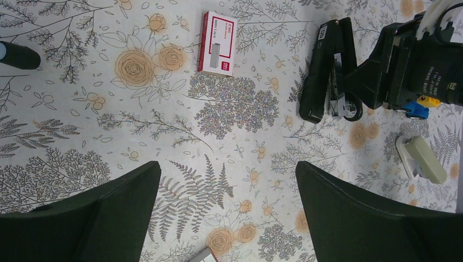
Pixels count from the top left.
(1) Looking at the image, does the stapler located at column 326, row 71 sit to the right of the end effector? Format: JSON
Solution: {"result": true}
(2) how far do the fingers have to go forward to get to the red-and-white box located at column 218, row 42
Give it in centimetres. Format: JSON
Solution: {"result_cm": 17.1}
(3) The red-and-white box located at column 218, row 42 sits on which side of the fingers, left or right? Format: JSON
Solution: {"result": "left"}
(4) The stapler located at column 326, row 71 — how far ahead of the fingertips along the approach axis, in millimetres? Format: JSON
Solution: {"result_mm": 201}
